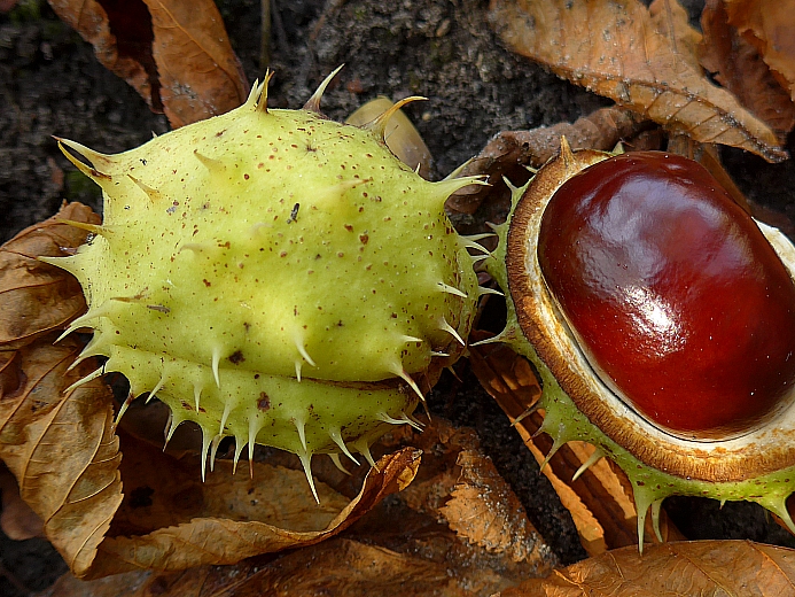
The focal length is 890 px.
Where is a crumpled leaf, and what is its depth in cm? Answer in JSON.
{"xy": [297, 587], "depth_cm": 13.3}
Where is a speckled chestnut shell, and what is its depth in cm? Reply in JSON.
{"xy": [657, 450], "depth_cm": 12.5}
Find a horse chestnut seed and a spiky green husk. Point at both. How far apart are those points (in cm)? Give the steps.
Horse chestnut seed: pixel (673, 293), depth ≈ 11.5 cm
Spiky green husk: pixel (274, 279), depth ≈ 9.7 cm
Offset in the image plane ≈ 4.8 cm
Depth offset = 11.5 - 9.7 = 1.8 cm
Straight-line distance = √(offset in the image plane² + depth offset²) = √(4.8² + 1.8²) = 5.1 cm
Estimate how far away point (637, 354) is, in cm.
11.9
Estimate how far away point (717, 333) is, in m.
0.11
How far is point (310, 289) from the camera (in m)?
0.10
